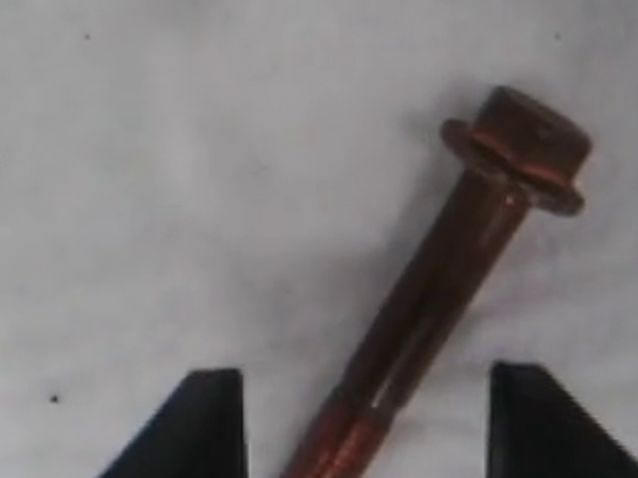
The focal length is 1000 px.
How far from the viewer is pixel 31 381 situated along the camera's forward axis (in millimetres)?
161

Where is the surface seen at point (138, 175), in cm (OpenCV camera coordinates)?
(-2.7, -1.0, 15.1)

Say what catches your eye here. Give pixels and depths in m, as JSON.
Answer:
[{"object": "lone bolt", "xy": [420, 325], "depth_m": 0.143}]

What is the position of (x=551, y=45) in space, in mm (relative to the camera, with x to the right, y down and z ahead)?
(33, -27, 138)

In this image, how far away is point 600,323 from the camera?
5.74 inches

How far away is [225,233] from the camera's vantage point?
0.151 m

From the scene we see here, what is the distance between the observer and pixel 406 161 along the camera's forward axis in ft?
0.474

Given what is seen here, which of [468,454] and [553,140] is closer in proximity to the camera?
[553,140]

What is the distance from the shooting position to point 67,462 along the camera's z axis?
163 millimetres

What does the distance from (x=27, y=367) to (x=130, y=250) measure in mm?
26

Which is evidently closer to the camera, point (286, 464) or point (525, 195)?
point (525, 195)

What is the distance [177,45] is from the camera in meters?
0.145

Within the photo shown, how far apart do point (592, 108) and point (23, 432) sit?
10.1 cm

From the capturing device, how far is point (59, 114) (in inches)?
5.91

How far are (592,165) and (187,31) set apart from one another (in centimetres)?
6.2

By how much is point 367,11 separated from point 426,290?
4.1 centimetres

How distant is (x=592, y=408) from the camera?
149mm
